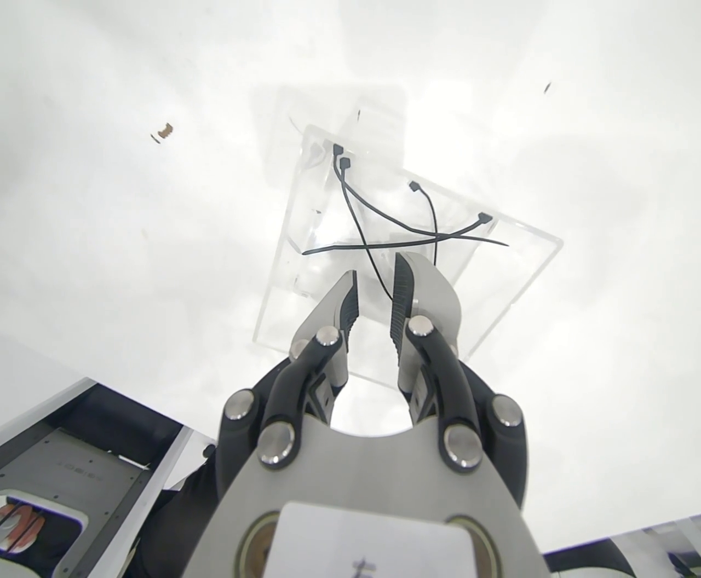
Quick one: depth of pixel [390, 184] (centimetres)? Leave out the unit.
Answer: 11.9
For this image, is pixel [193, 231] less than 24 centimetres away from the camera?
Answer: yes
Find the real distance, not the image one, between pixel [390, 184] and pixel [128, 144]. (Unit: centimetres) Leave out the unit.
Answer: 12.8
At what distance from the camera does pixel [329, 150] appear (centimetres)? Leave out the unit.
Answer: 11.4
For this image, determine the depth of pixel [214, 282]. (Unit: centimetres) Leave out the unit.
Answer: 15.1
